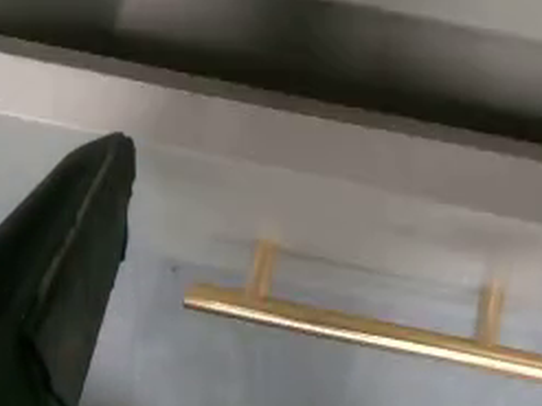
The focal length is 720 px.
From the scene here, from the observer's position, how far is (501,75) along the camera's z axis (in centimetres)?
42.0

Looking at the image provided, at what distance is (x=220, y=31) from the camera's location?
42.7 cm

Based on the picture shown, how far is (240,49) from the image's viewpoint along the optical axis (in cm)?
42.8

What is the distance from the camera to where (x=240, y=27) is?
0.431 metres

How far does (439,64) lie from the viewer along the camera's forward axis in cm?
42.7

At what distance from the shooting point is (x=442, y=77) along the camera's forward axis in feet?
1.397

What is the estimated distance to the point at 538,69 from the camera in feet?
1.370

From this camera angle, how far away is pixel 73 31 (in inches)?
13.46
